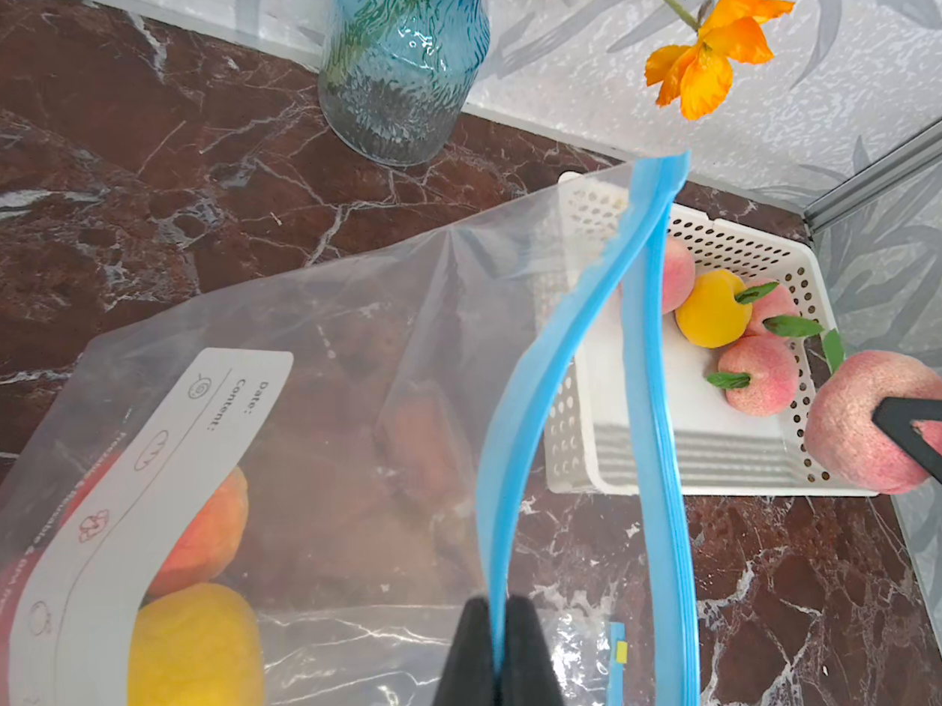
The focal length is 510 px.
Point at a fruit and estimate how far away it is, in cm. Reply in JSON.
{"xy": [760, 357], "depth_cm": 50.7}
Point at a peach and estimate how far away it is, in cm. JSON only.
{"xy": [685, 285], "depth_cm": 49.8}
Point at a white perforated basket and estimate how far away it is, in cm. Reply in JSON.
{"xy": [740, 454], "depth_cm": 52.9}
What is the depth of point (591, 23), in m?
0.500
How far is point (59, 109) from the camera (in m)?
0.357
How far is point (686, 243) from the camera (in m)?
0.543
